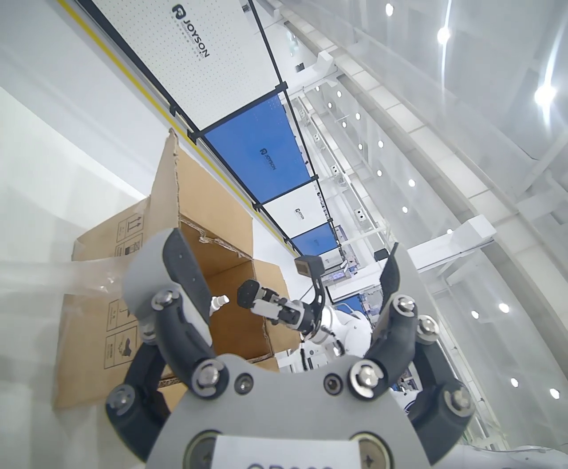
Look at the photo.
point 149,25 vs point 226,192 farther: point 149,25
depth to point 511,271: 13 feet
farther object (point 452,272 | point 217,111): point 452,272
point 408,223 camera range: 21 feet
